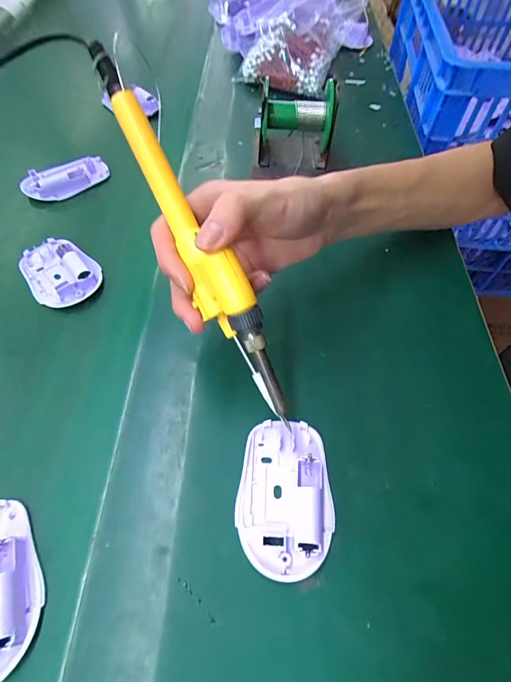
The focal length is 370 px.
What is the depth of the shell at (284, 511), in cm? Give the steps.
Edge pixels: (280, 420), (280, 582)
True size ≈ 10.9 cm
Size in the image = 582 - 420 = 162 px
Distance from the camera = focal length * true size / size in the image = 370 * 10.9 / 162 = 24.9 cm
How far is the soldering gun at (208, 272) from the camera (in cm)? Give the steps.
Edge pixels: (96, 41), (291, 431)
True size ≈ 25.5 cm
Size in the image = sqrt((291 - 96)^2 + (431 - 41)^2) = 436 px
Distance from the camera = focal length * true size / size in the image = 370 * 25.5 / 436 = 21.6 cm
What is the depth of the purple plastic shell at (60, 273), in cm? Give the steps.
Edge pixels: (33, 297), (98, 263)
True size ≈ 6.9 cm
Size in the image = sqrt((98 - 33)^2 + (297 - 263)^2) = 73 px
Distance from the camera = focal length * true size / size in the image = 370 * 6.9 / 73 = 35.0 cm
